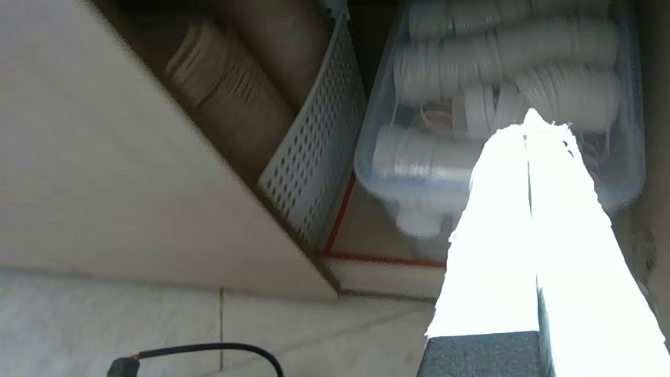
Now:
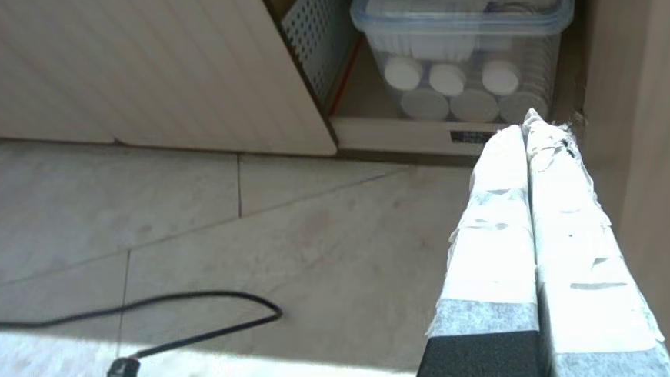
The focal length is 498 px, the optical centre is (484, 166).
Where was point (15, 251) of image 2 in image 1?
out of view
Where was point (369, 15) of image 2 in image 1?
[377, 171]
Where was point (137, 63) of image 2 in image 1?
[85, 216]
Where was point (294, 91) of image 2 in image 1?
[283, 250]
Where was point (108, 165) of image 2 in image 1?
[68, 291]
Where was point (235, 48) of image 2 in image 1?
[205, 213]
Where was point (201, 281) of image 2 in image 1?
out of view
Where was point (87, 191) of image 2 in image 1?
[40, 327]
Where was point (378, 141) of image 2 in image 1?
[388, 284]
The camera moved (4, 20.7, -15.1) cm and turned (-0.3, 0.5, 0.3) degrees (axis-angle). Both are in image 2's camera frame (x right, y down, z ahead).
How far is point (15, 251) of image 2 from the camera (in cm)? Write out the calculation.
In image 1: out of view, so can't triangulate
Depth ≈ 85.1 cm
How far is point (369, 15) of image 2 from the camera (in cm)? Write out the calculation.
In image 1: (377, 171)
Lens distortion: small
With the camera's turn undone = (377, 171) rotated by (0.3, -0.5, -0.3) degrees = (372, 169)
Shift in y = 169 - 15 = 154 px
Pixels from centre = 169 - 166 = 3 px
Depth = (focal length * move down - pixels from centre * move ahead) / shift = (498 * 20.7 - 3 * (-15.1)) / 154 = (10308.6 - (-45.3)) / 154 = 10353.9 / 154 = 67.2 cm
